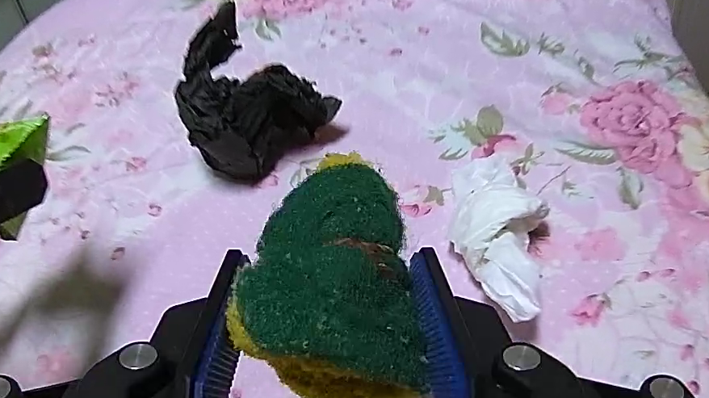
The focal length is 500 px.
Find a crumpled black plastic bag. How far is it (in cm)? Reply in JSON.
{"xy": [253, 115], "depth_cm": 24.7}
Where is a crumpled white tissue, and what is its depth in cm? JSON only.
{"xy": [501, 239], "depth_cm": 18.2}
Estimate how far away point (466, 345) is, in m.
0.080
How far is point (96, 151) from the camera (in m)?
0.305
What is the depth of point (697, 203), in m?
0.189
